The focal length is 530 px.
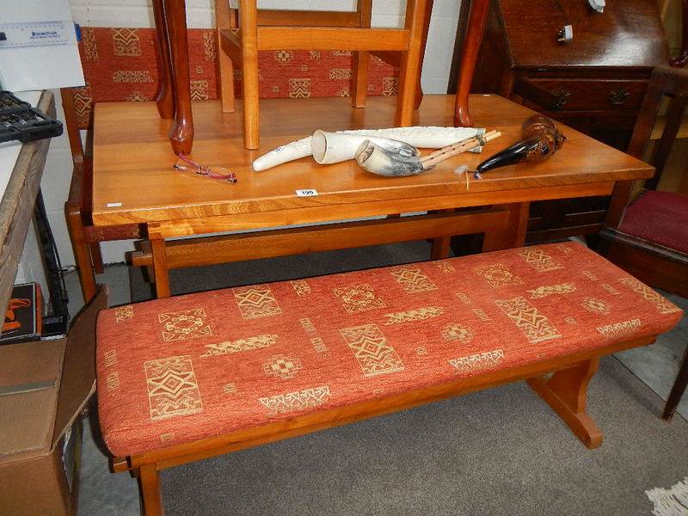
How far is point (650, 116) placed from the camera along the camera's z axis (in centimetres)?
157

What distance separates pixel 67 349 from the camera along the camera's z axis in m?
1.35

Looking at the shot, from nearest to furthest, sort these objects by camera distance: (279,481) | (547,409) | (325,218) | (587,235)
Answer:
(325,218)
(279,481)
(547,409)
(587,235)

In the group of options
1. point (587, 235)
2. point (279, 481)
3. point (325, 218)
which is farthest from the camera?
point (587, 235)

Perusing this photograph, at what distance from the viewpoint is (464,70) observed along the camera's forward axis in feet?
4.61

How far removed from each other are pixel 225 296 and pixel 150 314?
0.17 meters

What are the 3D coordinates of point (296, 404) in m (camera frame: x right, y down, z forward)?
(-0.09, 0.27, 0.96)

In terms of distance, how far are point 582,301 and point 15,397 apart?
1321 mm

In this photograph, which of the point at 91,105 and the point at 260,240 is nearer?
the point at 260,240

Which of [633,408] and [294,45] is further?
[633,408]

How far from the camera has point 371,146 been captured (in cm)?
115

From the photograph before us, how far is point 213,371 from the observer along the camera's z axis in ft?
3.25

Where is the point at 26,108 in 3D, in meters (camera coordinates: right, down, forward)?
(-0.72, -0.34, 1.20)

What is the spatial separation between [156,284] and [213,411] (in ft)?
1.60

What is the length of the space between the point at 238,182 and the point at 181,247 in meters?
0.40

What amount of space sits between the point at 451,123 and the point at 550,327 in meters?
0.65

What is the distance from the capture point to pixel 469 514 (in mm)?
1291

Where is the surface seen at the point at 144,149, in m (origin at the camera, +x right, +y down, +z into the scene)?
(-0.45, -0.25, 1.20)

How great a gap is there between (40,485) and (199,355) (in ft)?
1.41

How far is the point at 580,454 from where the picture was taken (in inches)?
58.2

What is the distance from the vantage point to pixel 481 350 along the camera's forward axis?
1108 mm

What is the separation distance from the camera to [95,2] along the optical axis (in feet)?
5.71

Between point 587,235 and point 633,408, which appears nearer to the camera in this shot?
point 633,408
